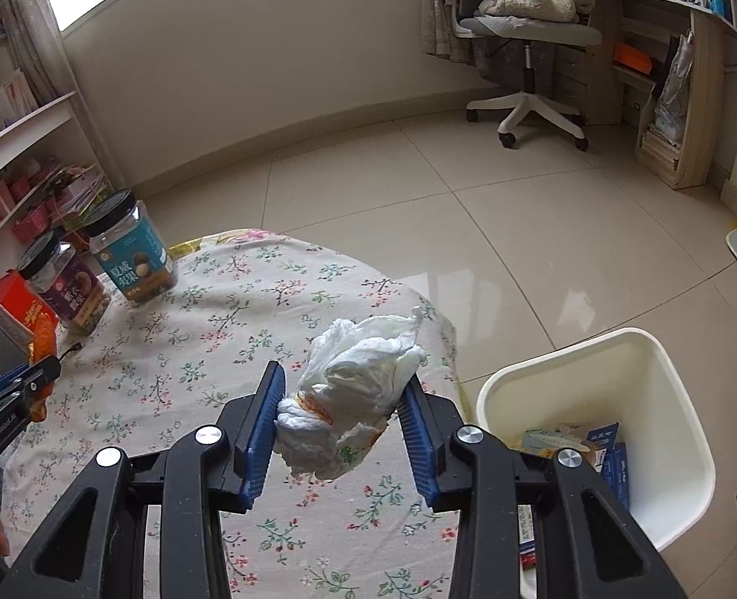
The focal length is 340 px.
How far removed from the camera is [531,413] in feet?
1.10

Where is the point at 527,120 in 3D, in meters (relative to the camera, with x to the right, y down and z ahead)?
(0.741, -0.796, 1.280)

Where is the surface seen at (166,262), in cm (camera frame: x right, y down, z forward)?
(-29.9, -5.3, 44.4)

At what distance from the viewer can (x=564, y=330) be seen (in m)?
0.60

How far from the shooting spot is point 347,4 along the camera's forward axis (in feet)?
3.47

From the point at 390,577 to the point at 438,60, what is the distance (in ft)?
5.74

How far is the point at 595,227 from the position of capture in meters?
0.77

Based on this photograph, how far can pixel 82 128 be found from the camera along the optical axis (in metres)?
1.04

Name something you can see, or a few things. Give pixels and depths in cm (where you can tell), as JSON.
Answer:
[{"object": "crumpled white tissue wad", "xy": [353, 380], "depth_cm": 9.8}, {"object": "white trash bin", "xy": [669, 372]}]

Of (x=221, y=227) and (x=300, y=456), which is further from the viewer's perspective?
(x=221, y=227)

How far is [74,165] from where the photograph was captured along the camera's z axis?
1.11m

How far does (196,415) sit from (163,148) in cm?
156.7

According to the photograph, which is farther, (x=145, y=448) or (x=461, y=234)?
(x=461, y=234)

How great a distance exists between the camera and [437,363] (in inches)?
12.32

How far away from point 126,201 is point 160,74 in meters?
1.27

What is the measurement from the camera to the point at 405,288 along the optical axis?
39.1 cm

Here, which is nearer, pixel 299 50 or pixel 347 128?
pixel 299 50

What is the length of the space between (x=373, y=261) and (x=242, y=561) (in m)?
0.70
